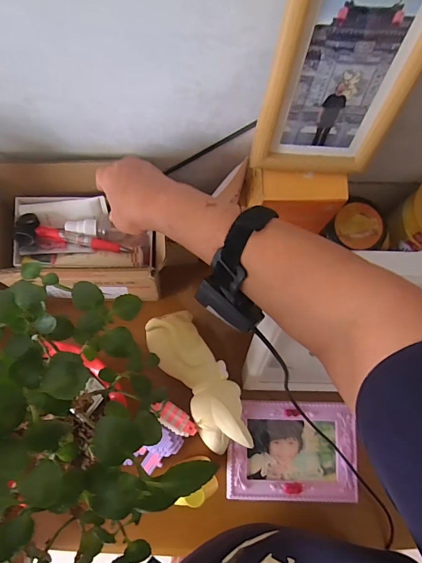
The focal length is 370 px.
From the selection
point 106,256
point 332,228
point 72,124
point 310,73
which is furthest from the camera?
point 332,228

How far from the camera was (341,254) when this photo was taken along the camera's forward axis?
11.00 inches

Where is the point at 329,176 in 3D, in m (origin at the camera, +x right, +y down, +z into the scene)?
(0.125, -0.105, 0.434)

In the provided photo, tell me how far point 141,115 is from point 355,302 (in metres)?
0.311

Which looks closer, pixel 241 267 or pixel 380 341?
pixel 380 341

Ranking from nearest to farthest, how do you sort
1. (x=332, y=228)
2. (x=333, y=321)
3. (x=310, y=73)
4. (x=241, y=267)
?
(x=333, y=321), (x=241, y=267), (x=310, y=73), (x=332, y=228)

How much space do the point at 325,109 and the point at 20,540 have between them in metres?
0.427

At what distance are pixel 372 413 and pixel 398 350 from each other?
40 mm

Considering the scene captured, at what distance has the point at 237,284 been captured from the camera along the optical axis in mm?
320

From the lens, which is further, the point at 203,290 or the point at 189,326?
the point at 189,326

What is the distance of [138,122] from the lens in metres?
0.440

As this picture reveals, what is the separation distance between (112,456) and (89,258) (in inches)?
12.33

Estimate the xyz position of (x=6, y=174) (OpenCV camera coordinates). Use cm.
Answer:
(-25.5, -12.5, 46.8)

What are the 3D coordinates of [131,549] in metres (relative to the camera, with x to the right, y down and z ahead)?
(-0.058, 0.198, 0.234)

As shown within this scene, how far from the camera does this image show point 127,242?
52.0 cm

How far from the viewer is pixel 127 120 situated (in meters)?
0.436

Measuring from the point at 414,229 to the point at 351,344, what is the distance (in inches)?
14.20

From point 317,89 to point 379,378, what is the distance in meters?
0.267

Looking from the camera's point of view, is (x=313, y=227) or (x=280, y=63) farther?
(x=313, y=227)

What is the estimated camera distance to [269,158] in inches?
16.30

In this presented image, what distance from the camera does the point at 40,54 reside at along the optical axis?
0.370 meters

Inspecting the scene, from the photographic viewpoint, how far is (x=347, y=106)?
38.1 centimetres

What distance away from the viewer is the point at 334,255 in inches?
10.89
